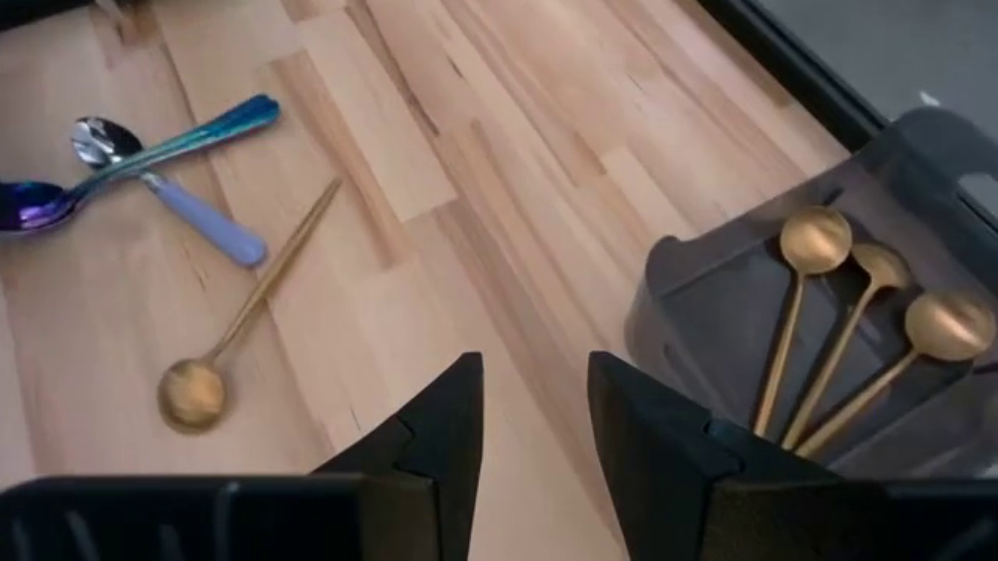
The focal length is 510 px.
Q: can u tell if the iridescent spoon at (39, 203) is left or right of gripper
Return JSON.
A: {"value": "left"}
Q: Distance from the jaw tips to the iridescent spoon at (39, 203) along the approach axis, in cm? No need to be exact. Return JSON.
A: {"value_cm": 21}
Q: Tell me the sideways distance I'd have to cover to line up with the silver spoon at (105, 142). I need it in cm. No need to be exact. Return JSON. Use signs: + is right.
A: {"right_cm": -27}
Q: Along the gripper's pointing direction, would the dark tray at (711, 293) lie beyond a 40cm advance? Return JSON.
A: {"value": false}
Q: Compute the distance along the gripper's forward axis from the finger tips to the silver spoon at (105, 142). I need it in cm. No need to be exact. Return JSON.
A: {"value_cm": 25}
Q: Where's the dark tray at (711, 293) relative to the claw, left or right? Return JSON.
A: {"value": "right"}
